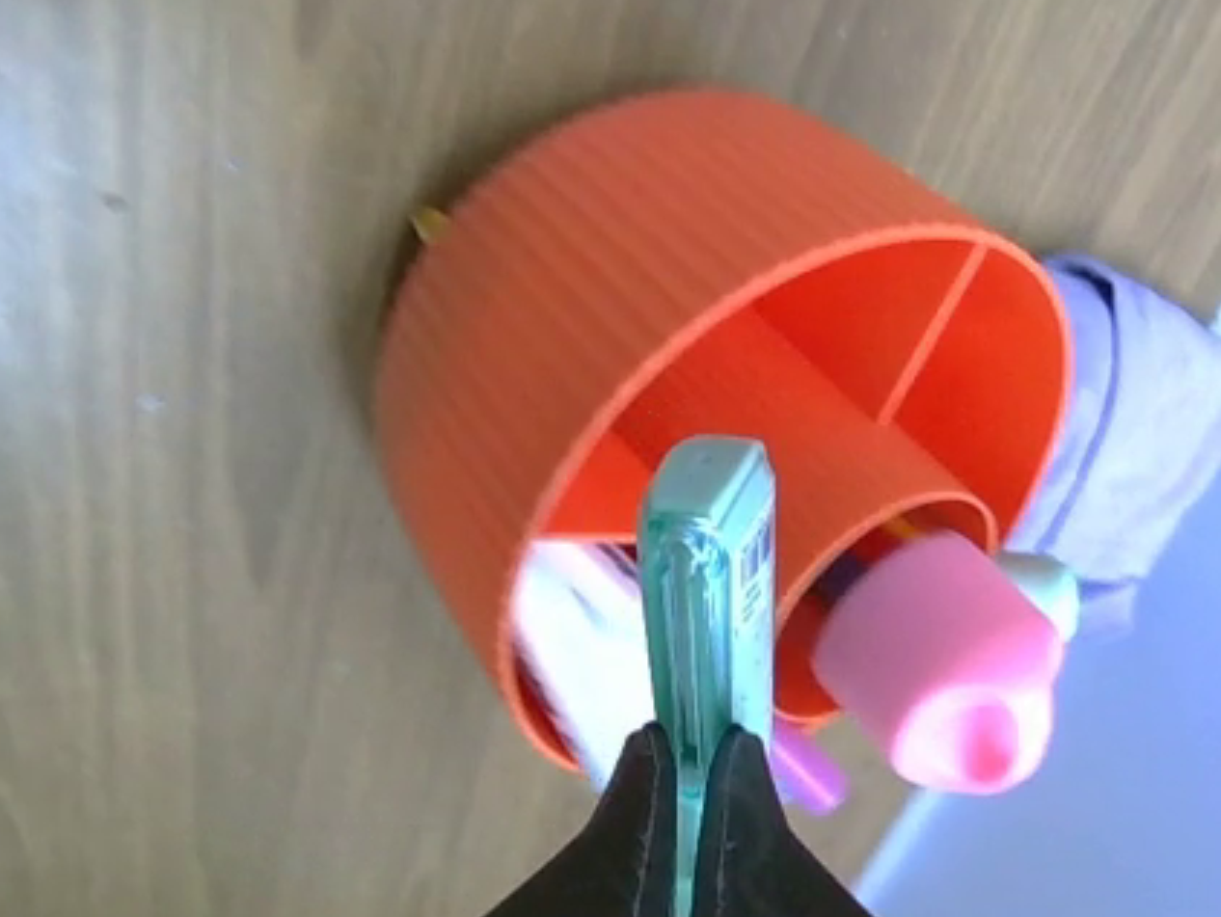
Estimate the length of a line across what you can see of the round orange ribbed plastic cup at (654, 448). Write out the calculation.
True size ≈ 12.6 cm
Edges: (468, 638), (916, 182)
Apparent size = √((916 - 468)² + (638 - 182)²) = 639 px
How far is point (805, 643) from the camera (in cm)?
23.9
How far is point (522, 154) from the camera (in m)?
0.23
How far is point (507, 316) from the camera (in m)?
0.21
